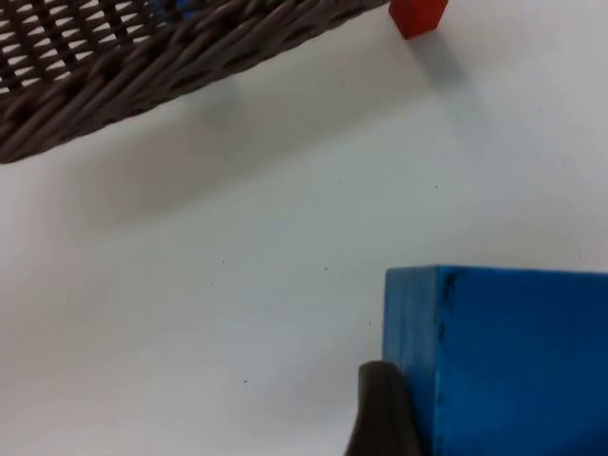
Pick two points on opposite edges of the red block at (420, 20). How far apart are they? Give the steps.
True span ≈ 3.4 cm
Endpoints: (392, 20), (440, 20)
Apparent span = 440 − 392 = 48 px
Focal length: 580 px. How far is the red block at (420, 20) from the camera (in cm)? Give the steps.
Depth = focal length × true span ÷ apparent span = 580 × 3.4 ÷ 48 = 41.1 cm
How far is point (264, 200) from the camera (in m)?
0.371
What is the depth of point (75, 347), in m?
0.329
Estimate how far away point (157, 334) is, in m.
0.336
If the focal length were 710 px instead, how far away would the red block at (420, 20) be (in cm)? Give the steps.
Depth = focal length × true span ÷ apparent span = 710 × 3.4 ÷ 48 = 50.3 cm
